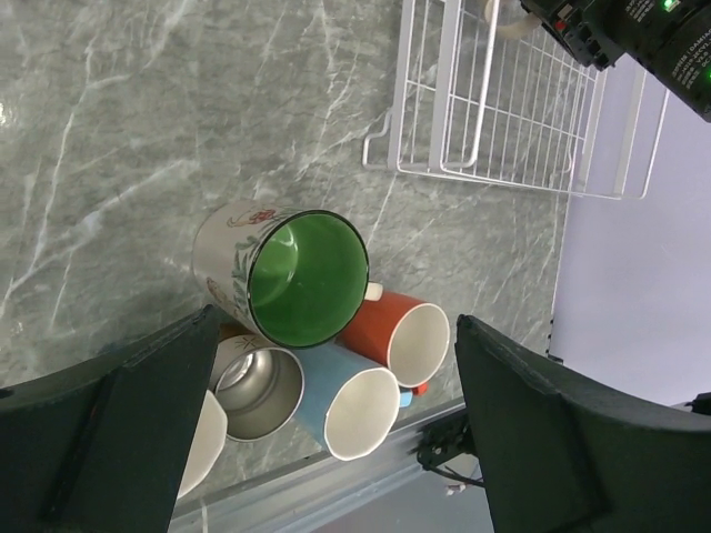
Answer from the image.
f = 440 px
How far ahead of your fingertips is the orange cup seen at <383, 339>, counting only the way the gripper faces? Report lengths in centimeters.
=> Only counting the approach direction, the orange cup seen at <383, 339> is forward of the fingertip plane by 11.7 centimetres.
How far must I push the gripper forward so the fingertips line up with the mug seen at <284, 269>? Report lengths in centimeters.
=> The forward distance from the fingertips along the approach axis to the mug seen at <284, 269> is 17.0 centimetres.
What advance is still needed to bring the fingertips level with the grey metal cup seen at <258, 376>? Report lengths in centimeters.
=> Ignoring sideways offset, the grey metal cup seen at <258, 376> is ahead of the fingertips along the gripper's pointing direction by 9.4 centimetres.
